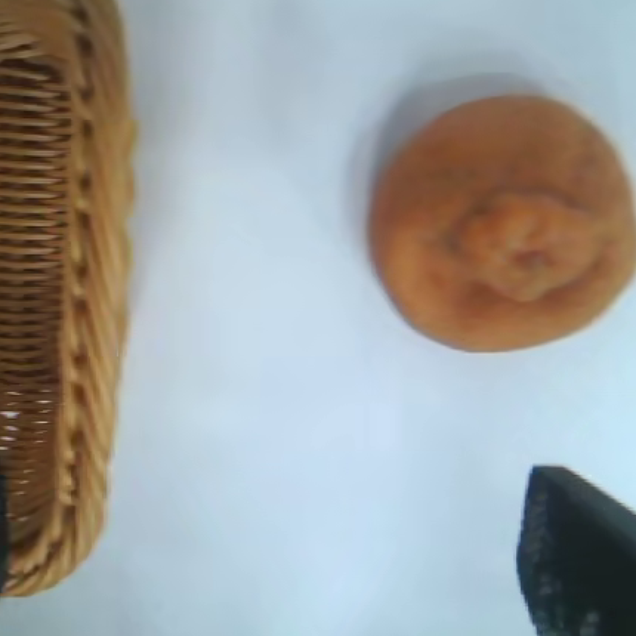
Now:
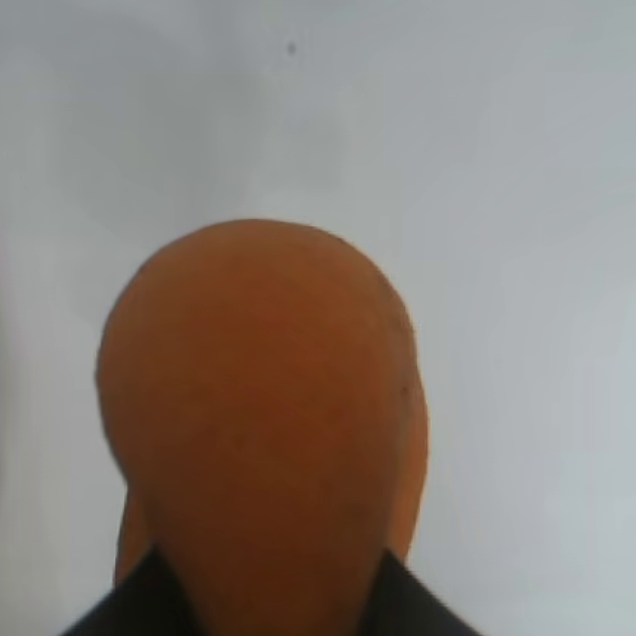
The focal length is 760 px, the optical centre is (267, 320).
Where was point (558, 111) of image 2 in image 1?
out of view
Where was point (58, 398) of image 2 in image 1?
[224, 258]
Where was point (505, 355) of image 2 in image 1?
out of view
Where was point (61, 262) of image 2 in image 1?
[256, 125]
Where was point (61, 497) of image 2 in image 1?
[207, 354]
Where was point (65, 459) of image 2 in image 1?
[219, 318]
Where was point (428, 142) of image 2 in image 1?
out of view
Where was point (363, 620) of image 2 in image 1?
on the gripper
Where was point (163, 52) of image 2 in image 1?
out of view
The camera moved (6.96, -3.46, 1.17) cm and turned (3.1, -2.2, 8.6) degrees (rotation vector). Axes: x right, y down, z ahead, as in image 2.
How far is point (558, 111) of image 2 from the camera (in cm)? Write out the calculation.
Same point in image 1: out of view, so can't triangulate
Depth ≈ 24.6 cm
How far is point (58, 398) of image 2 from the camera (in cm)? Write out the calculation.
Same point in image 1: (224, 258)
Lens distortion: small
Without the rotation = (224, 258) rotated by (-3.1, 2.2, -8.6) degrees = (248, 304)
Shift in x = 248 − 58 = 190 px
Pixels from centre = 248 − 267 = -19 px
Depth = (focal length × move right − pixels from centre × move ahead) / shift = (760 × 6.96 − (-19) × 1.17) / 190 = (5289.6 − (-22.23)) / 190 = 5311.83 / 190 = 28.0 cm
